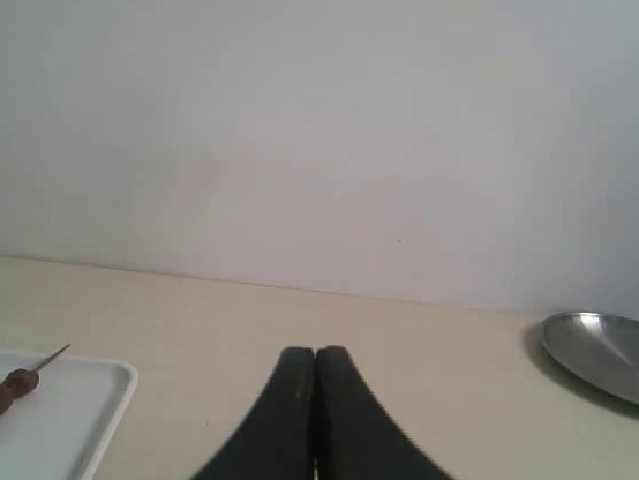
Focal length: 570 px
Q: Does the point at x=212, y=90 or the point at x=38, y=391 sit farther from the camera? Tell me briefly.
A: Probably the point at x=212, y=90.
Q: Does the point at x=265, y=344 or the point at x=456, y=267 sit farther from the camera? Tell me briefly.
A: Probably the point at x=456, y=267.
Q: dist the point at x=456, y=267 to the point at x=265, y=344? Report lengths in centimeters. Roughly is fine. Tell me briefly.
A: Straight line: 26 centimeters.
Q: What's the depth of the point at x=548, y=355 in this frame? Report lengths in centimeters. Roughly is fine. Tell me briefly.
A: 63 centimeters.
Q: If I drew a straight line from the point at x=38, y=391 to the point at x=548, y=355, how long would it be? Report lengths in centimeters. Roughly is fine. Tell me briefly.
A: roughly 51 centimeters
